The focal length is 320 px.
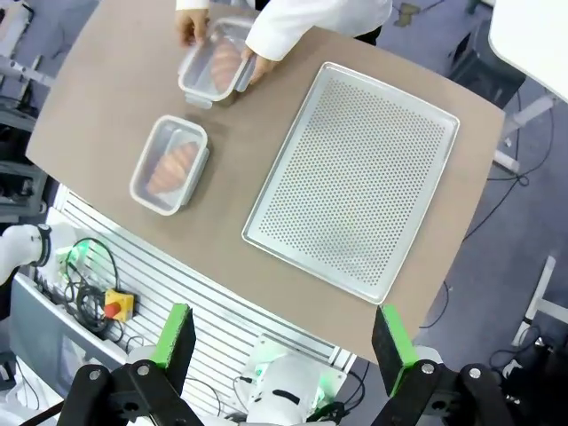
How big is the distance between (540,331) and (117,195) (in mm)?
2001

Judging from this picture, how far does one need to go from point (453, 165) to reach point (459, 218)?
0.11 meters

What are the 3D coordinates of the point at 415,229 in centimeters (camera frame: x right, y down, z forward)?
(24.9, 1.9, 57.8)

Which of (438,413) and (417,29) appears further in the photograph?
(417,29)

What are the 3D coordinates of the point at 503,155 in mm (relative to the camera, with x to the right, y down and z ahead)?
(1078, -313, 1309)

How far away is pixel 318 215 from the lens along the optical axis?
0.62m

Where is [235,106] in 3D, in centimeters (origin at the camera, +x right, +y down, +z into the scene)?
(-10.5, -23.9, 65.4)

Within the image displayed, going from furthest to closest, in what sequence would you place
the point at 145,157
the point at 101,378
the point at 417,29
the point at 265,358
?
the point at 417,29 → the point at 265,358 → the point at 145,157 → the point at 101,378

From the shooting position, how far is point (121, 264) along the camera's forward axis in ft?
2.80

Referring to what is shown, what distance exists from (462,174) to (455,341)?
117.4 centimetres

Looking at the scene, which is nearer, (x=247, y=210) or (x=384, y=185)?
(x=384, y=185)

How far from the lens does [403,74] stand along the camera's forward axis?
1.946 ft

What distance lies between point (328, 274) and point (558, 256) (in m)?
1.54

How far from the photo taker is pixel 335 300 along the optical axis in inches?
24.03

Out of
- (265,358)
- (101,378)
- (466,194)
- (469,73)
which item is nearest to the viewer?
(101,378)

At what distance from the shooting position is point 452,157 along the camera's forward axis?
1.875 feet

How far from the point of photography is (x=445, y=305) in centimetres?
138.8

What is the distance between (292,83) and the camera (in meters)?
0.63

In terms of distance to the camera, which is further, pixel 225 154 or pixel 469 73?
pixel 469 73

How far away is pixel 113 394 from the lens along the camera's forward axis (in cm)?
8.1

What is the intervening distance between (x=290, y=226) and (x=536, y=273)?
1.49 metres

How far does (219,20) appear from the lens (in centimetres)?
60.4

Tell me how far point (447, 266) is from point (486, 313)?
3.628 feet
